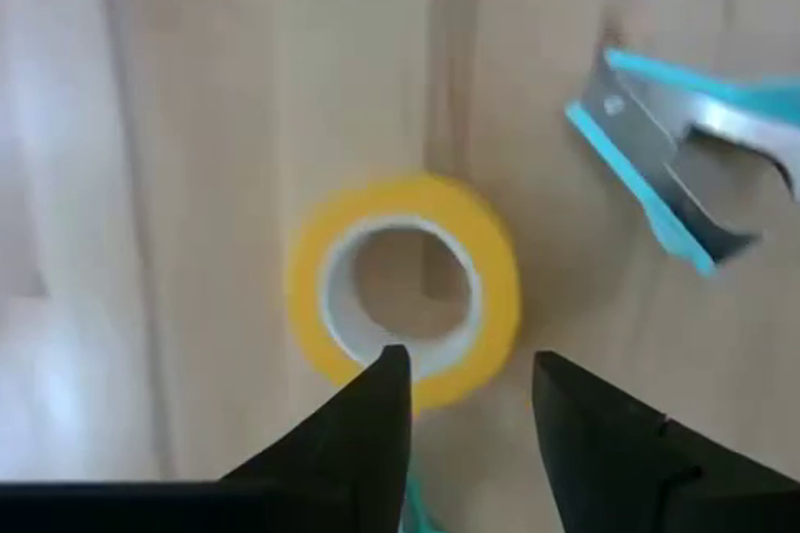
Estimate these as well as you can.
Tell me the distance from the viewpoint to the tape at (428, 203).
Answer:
Around 0.137 meters.
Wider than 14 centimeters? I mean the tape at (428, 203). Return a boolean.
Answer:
False
